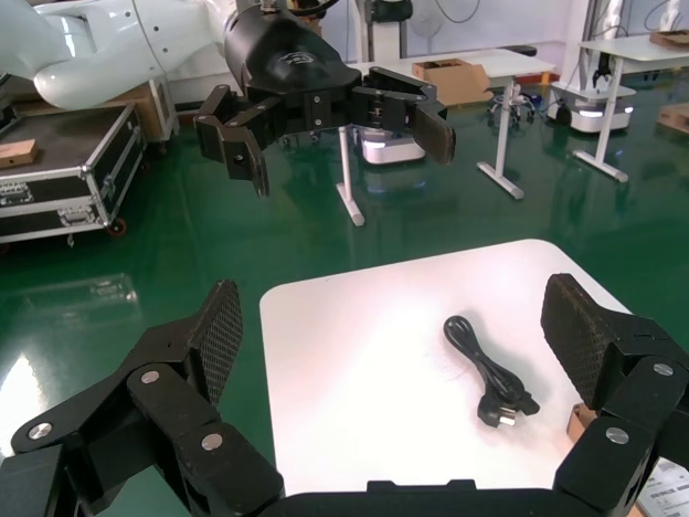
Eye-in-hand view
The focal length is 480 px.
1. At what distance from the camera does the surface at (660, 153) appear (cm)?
About 321 cm.
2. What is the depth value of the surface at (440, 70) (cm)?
About 233 cm.
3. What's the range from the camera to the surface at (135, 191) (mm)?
About 3219 mm.
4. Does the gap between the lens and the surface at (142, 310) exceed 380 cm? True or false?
False.
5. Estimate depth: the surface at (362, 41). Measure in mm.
About 3196 mm.
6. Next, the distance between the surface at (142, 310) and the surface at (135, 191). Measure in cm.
About 139 cm.
